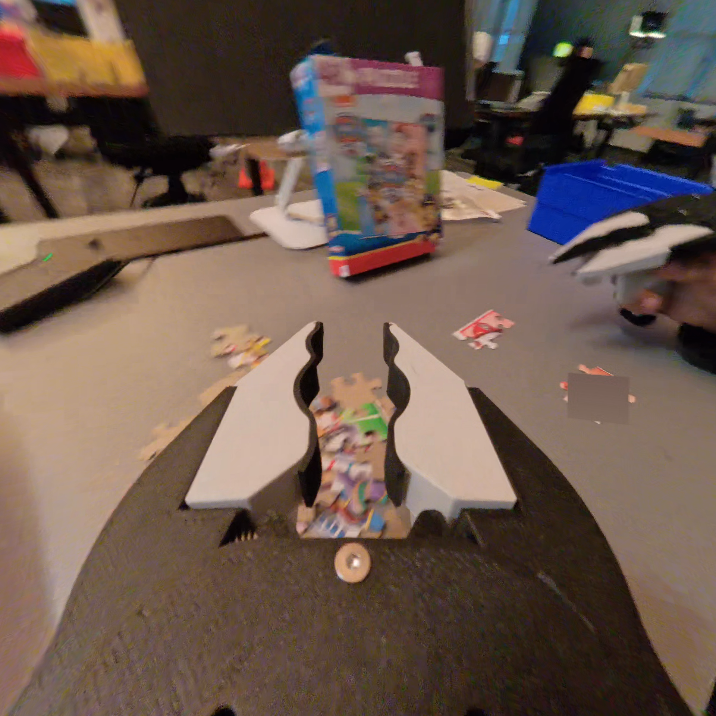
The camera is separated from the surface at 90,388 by 25 centimeters.
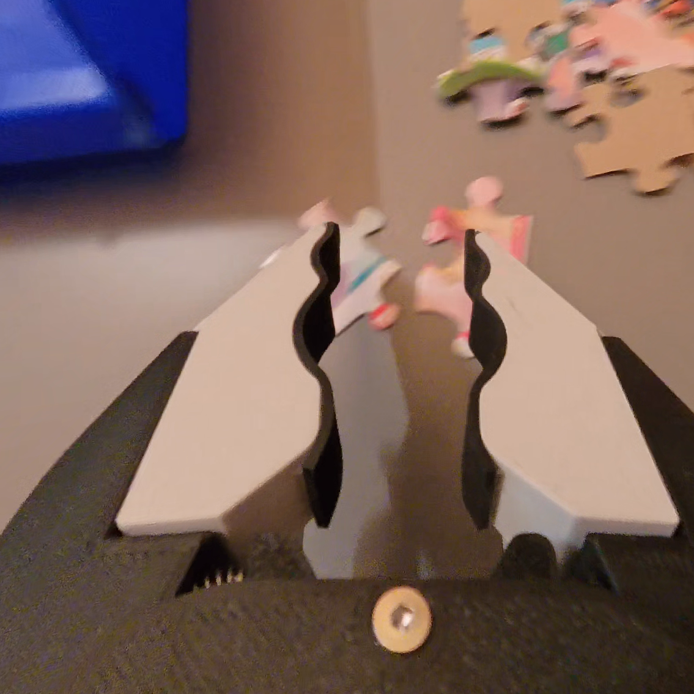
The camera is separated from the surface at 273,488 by 7 centimeters.
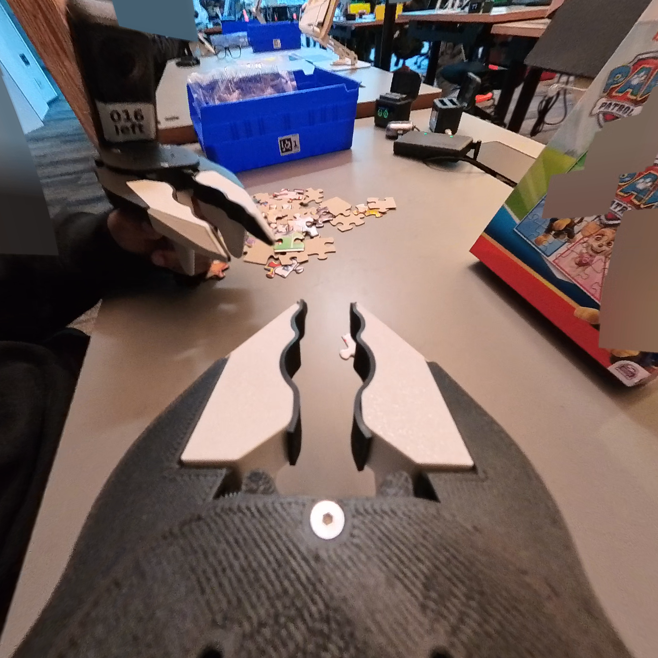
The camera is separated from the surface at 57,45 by 119 centimeters.
